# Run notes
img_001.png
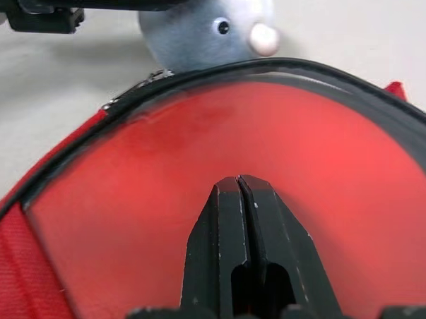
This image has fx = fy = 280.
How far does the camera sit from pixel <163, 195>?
That's 4.3 inches.

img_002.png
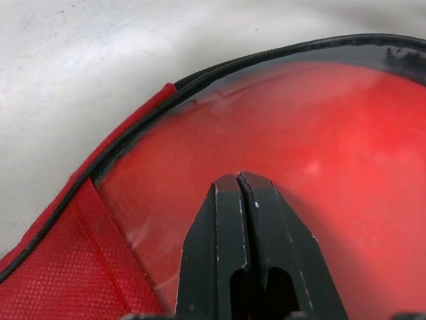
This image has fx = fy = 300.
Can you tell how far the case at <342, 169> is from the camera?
It's 4.3 inches away.

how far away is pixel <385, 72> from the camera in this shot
The camera is 5.3 inches from pixel <385, 72>.

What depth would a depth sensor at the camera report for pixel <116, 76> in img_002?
Depth: 5.9 inches.

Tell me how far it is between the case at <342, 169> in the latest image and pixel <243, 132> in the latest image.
Roughly 1.5 inches.

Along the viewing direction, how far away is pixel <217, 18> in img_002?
The camera is 6.6 inches from pixel <217, 18> in img_002.

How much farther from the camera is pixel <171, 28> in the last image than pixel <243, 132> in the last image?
Roughly 1.9 inches farther from the camera.

